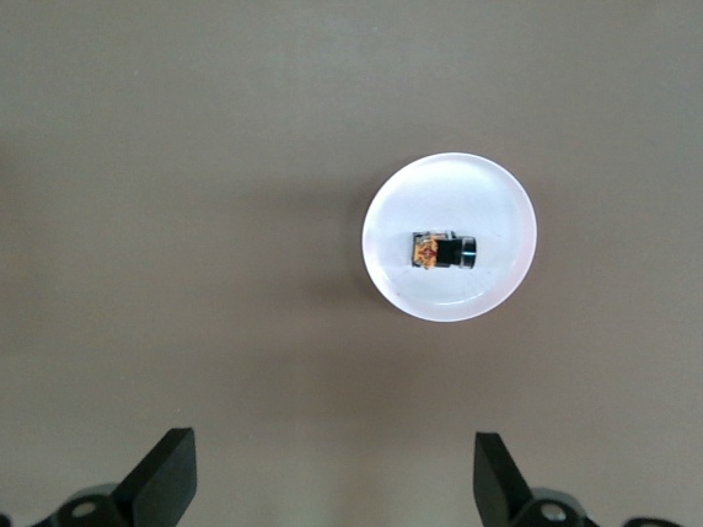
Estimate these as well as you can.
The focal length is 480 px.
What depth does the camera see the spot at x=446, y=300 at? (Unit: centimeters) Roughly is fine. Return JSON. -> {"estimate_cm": 54}
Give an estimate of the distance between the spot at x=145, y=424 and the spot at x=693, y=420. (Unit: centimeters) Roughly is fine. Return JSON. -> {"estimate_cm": 69}
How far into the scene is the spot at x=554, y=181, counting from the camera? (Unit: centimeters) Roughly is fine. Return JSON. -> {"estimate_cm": 50}
